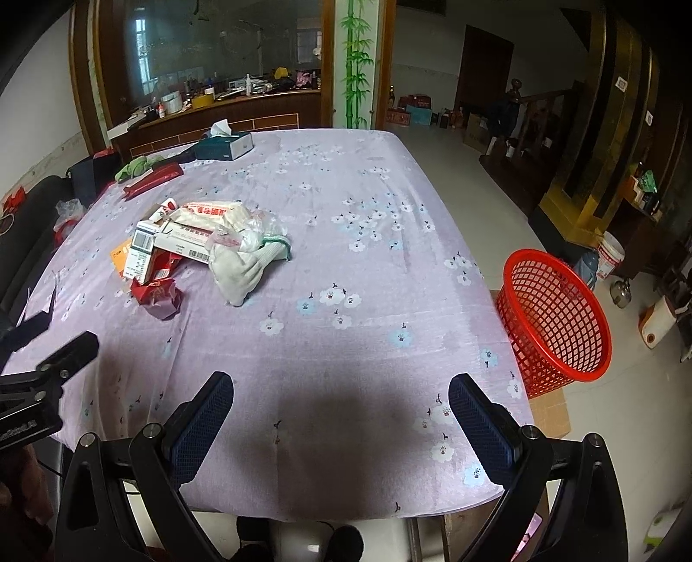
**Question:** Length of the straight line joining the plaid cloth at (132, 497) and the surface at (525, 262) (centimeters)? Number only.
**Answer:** plaid cloth not visible

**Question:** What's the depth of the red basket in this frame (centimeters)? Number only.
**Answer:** 32.5

